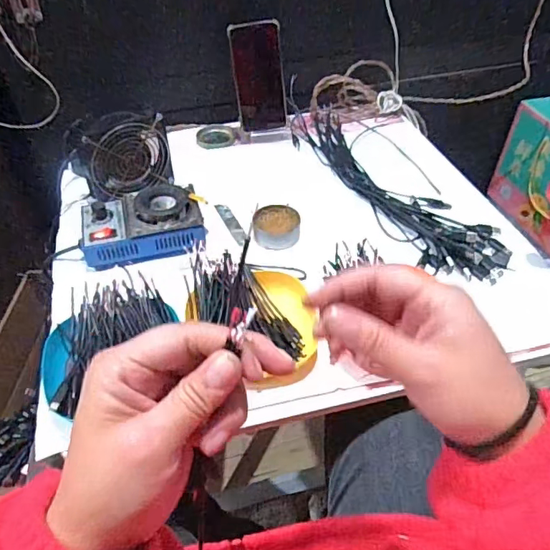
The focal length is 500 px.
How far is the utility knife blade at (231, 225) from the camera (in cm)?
69.1
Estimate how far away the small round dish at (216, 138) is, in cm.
85.9
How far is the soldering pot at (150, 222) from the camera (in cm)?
64.3
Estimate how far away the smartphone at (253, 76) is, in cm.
78.5
